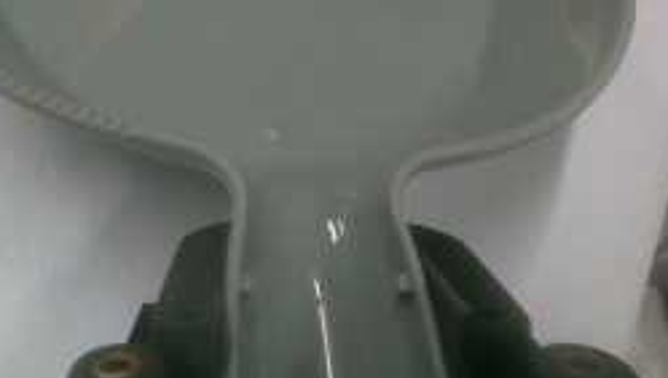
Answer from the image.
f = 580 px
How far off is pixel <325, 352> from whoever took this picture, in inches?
3.2 in, roughly.
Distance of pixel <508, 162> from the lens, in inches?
Maybe 7.4 in.
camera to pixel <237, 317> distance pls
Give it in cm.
About 8.1 cm.
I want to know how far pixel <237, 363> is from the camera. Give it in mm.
77 mm.
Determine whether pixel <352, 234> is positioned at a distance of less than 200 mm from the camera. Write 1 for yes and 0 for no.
1
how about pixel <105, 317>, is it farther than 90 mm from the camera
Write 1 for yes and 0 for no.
1
